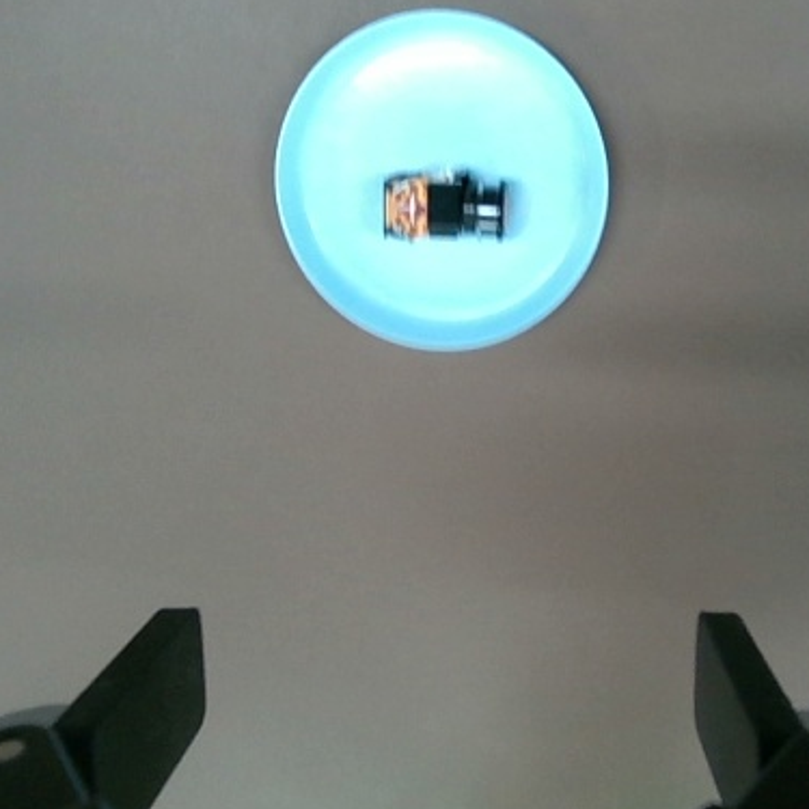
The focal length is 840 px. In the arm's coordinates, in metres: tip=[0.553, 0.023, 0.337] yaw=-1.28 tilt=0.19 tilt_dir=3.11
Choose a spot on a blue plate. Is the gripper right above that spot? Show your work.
Blue plate: pixel (337, 227)
Spot straight below the gripper: (520, 293)
Error right in the picture ~ -0.104 m
Error up in the picture ~ 0.040 m
Picture right, in the arm's axes = (cos(yaw), sin(yaw)) = (cos(-1.28), sin(-1.28)) = (0.287, -0.958)
Picture up, in the arm's axes = (-sin(yaw), cos(yaw)) = (0.958, 0.287)
Move = error right * picture right + error up * picture up = -0.104 * (0.287, -0.958) + 0.040 * (0.958, 0.287) = (0.008, 0.111) m
Target = tip + move = (0.553, 0.023) + (0.008, 0.111) = (0.561, 0.134) m
Distance to move = sqrt(0.008**2 + 0.111**2) = 0.111 m
Lined up (within 0.02 m)? 0.111 >= 0.02, so no
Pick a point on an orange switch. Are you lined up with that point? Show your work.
Orange switch: pixel (445, 210)
Spot straight below the gripper: (520, 293)
Error right in the picture ~ -0.039 m
Error up in the picture ~ 0.052 m
Picture right, in the arm's axes = (cos(yaw), sin(yaw)) = (cos(-1.28), sin(-1.28)) = (0.287, -0.958)
Picture up, in the arm's axes = (-sin(yaw), cos(yaw)) = (0.958, 0.287)
Move = error right * picture right + error up * picture up = -0.039 * (0.287, -0.958) + 0.052 * (0.958, 0.287) = (0.039, 0.052) m
Target = tip + move = (0.553, 0.023) + (0.039, 0.052) = (0.592, 0.075) m
Distance to move = sqrt(0.039**2 + 0.052**2) = 0.065 m
Lined up (within 0.02 m)? 0.065 >= 0.02, so no
